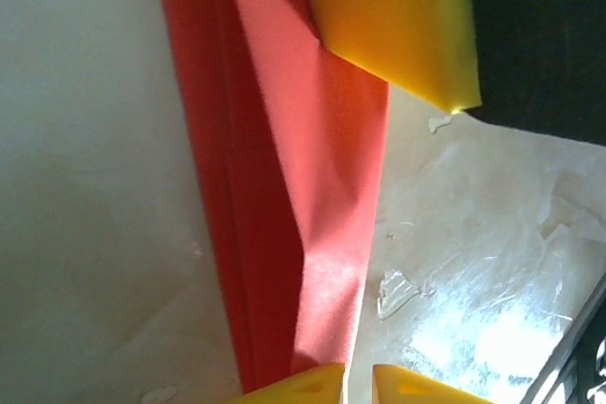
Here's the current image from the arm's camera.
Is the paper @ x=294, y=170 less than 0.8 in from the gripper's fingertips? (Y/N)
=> N
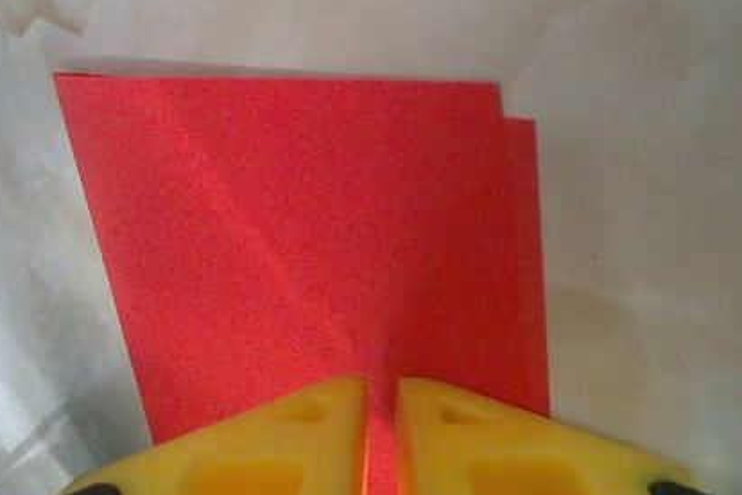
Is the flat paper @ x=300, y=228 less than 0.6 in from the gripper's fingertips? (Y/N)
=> N
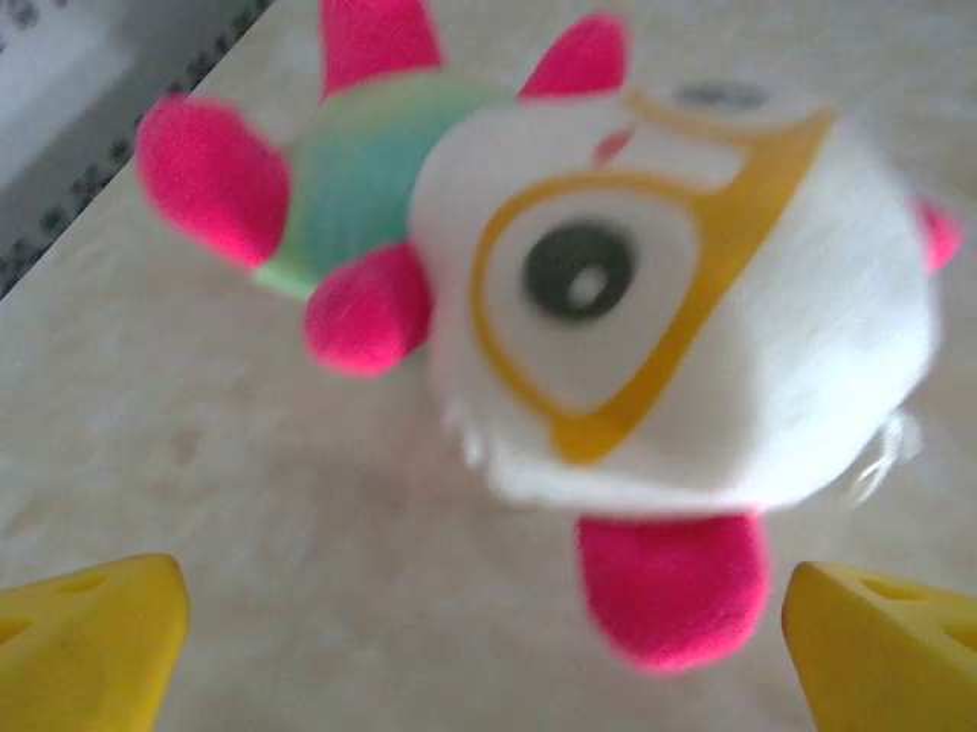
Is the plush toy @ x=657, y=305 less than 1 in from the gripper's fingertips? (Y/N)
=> N
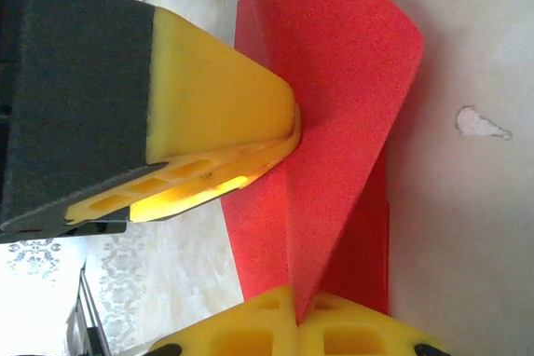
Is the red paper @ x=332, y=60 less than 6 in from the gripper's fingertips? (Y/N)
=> Y
